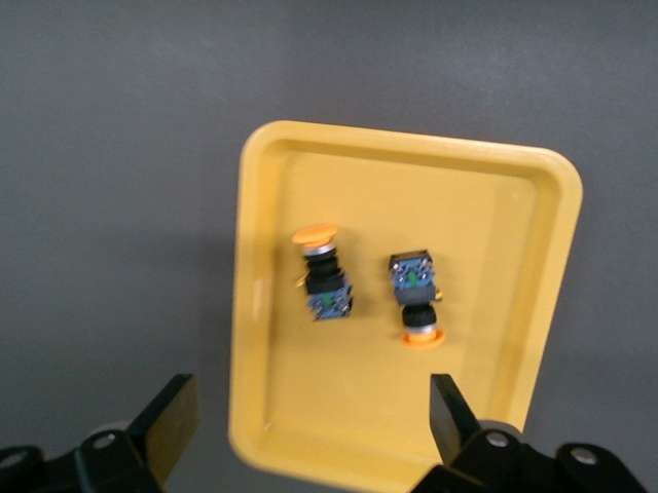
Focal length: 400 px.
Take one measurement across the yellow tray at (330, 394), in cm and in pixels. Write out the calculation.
Real size ≈ 26.8 cm
Opposite edges: (235, 295), (548, 330)
Apparent size = √((548 - 235)² + (330 - 295)²) = 315 px
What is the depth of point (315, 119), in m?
0.343
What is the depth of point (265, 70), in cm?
34.2
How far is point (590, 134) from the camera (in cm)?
30.9
